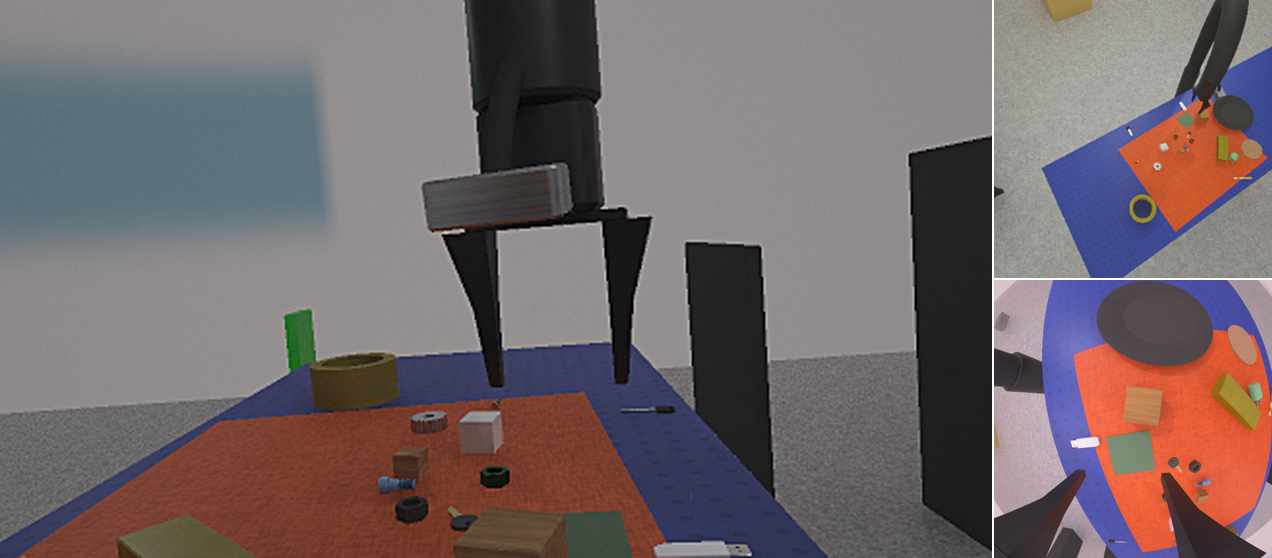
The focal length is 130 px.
Q1. Operator question: is the block at (1143, 406) on the right of the gripper?
A1. Yes

Q2. How far ahead of your fingertips is the block at (1143, 406), counting only the way the gripper faces? I need it in inches. Tell me briefly.
A2. 2.3 inches.

Q3. How far away is the tile at (1131, 452) from the hand's fingertips? I need it in inches. Tell me briefly.
A3. Around 3.9 inches, I'd say.

Q4. Looking through the wrist camera, do I go up or down to face the block at (1143, 406) head-on? Tell me briefly.
A4. I'd say up.

